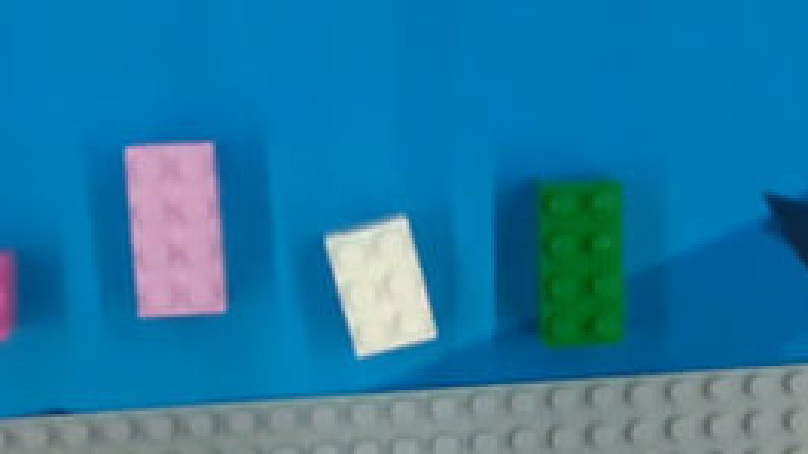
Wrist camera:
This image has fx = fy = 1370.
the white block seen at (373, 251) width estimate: 0.6 inches
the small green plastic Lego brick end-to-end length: 1.2 inches
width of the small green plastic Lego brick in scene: 0.6 inches
